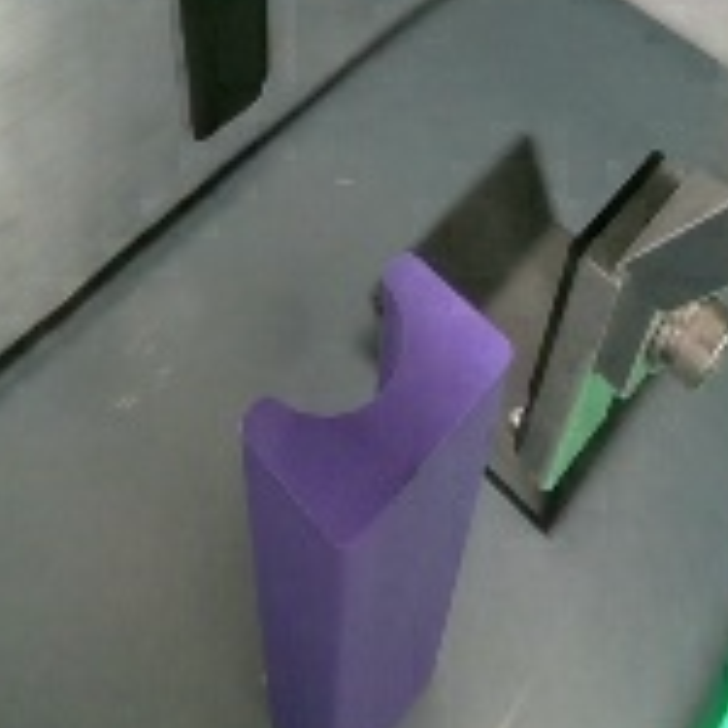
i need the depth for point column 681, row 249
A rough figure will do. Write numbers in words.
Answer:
Ten centimetres
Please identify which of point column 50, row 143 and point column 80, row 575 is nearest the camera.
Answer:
Point column 80, row 575
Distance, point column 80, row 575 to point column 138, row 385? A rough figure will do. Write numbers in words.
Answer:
Eight centimetres
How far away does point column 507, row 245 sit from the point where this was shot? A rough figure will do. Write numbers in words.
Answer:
Thirty-nine centimetres
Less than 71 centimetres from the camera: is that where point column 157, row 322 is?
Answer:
Yes
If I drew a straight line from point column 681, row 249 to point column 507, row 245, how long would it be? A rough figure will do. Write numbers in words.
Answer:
Twenty-nine centimetres
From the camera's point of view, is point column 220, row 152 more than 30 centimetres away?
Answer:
Yes
